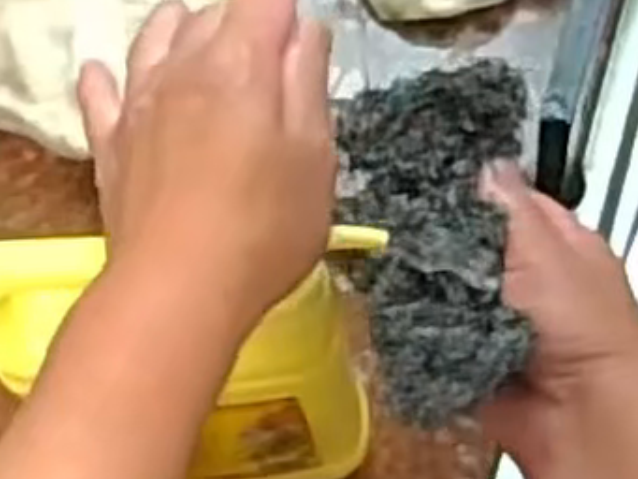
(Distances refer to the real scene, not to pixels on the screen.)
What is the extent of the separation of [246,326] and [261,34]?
9.5 centimetres

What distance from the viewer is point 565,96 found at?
0.606 metres

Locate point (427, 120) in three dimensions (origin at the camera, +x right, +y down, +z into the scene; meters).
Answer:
(0.039, -0.043, 0.484)

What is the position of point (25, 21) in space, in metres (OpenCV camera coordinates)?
(-0.141, -0.105, 0.681)

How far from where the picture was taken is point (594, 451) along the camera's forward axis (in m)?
0.413

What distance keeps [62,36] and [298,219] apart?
30.0 cm

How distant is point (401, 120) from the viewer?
0.485 metres

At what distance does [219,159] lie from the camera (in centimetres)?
40.4

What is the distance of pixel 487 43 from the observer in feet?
2.376

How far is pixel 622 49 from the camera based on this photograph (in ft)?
2.350

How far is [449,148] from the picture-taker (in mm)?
481

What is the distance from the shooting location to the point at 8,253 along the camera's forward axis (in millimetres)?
480

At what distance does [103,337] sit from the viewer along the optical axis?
38.4cm

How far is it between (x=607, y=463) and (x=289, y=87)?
15.6cm

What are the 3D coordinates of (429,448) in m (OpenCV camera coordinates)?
(0.053, 0.099, 0.631)
